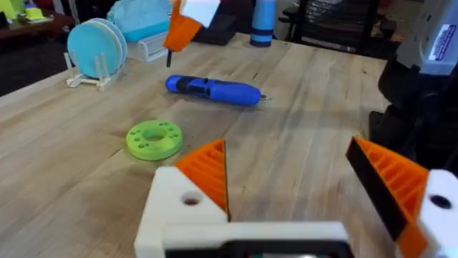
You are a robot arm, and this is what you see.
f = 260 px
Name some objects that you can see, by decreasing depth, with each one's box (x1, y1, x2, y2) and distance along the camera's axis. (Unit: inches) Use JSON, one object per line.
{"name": "black office chair", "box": [279, 0, 379, 54], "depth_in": 65.4}
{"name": "blue bottle", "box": [250, 0, 276, 47], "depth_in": 32.4}
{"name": "white dish rack", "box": [127, 32, 167, 62], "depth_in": 28.2}
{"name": "light blue bag", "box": [107, 0, 172, 42], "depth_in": 26.9}
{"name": "white dish rack", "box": [64, 52, 124, 91], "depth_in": 23.0}
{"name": "light blue plate", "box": [91, 18, 127, 64], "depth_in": 22.9}
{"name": "light blue plate", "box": [67, 23, 120, 77], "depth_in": 22.4}
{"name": "blue electric screwdriver", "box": [165, 75, 268, 105], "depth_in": 20.9}
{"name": "green plastic disc", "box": [126, 120, 182, 161], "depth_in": 17.5}

